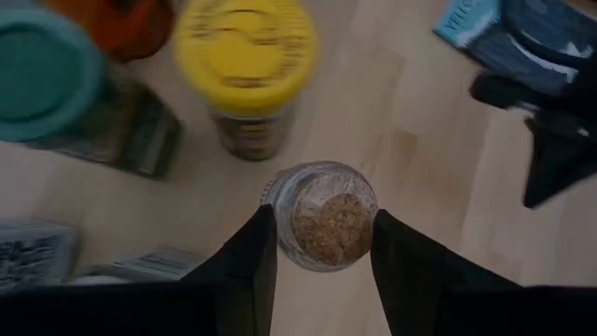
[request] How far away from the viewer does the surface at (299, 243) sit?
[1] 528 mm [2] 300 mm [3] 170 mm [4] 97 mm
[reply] 4
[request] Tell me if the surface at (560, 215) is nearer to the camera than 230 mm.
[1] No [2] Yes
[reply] 1
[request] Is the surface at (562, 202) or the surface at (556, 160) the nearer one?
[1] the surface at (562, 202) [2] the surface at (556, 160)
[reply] 2
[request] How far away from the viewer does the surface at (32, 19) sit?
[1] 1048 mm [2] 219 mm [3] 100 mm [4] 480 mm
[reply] 3
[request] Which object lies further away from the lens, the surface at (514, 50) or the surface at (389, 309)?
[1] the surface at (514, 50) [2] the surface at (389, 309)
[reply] 1
